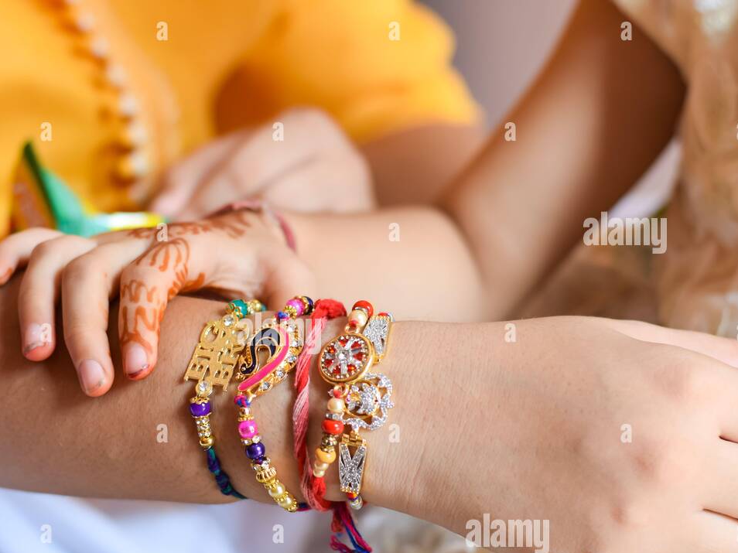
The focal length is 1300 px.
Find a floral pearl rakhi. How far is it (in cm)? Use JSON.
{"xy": [353, 395], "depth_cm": 33.0}
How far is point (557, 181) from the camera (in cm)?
43.8
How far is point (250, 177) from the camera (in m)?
0.492
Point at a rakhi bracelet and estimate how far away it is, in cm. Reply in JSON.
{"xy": [260, 380], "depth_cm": 33.6}
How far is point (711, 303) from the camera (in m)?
0.384
